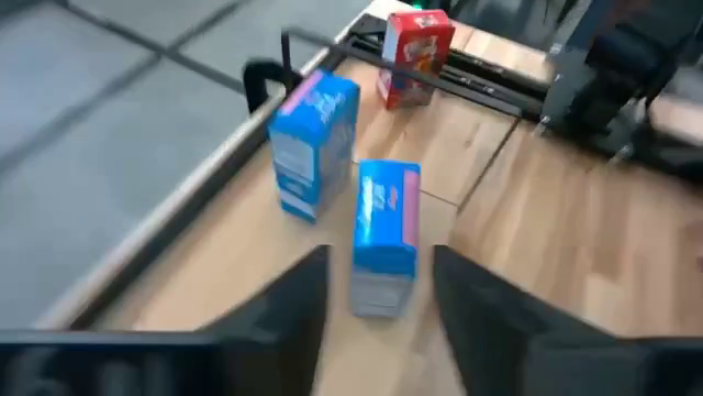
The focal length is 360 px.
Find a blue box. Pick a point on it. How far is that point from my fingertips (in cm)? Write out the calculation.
Where the fingertips would meet: pixel (386, 263), depth ≈ 11.0 cm
Blue box: pixel (313, 122), depth ≈ 24.8 cm
Forward = object depth − fingertip depth = 24.8 − 11.0 = 13.8 cm
Right of the fingertips ≈ -3.8 cm
Down from the fingertips ≈ -7.4 cm
Straight-line distance = √(forward² + right² + down²) = √(13.8² + (-3.8)² + (-7.4)²) = 16.1 cm
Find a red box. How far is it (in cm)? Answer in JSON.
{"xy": [419, 29], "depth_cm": 40.7}
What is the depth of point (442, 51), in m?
0.441
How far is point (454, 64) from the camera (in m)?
0.553
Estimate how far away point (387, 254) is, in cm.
21.5
